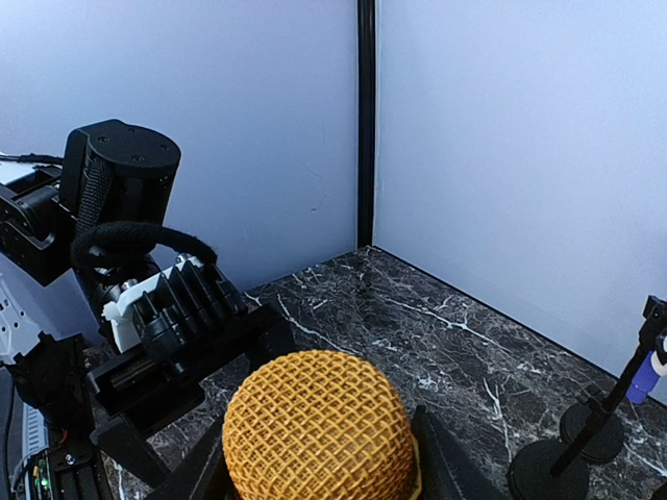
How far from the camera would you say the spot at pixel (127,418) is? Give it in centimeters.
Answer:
About 13.9 cm.
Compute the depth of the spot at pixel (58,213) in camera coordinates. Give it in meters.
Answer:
Looks like 0.187 m.
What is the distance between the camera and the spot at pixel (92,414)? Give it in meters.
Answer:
About 0.422 m from the camera.
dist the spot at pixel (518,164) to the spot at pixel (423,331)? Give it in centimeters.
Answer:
About 34.3 cm, straight-line.
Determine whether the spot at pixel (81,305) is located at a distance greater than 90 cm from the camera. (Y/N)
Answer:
N
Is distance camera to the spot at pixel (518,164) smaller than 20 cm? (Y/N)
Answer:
N
